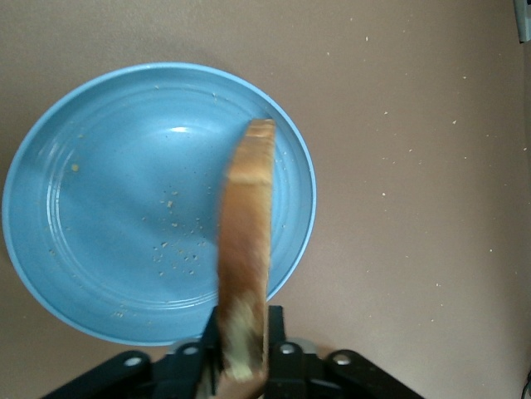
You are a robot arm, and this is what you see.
how far away is the slice from the gripper's fingertips in x, y and z? use centimetres and camera axes x right, y down, z forward, measuring from the fingertips.
Answer:
[0.3, -4.6, -4.9]
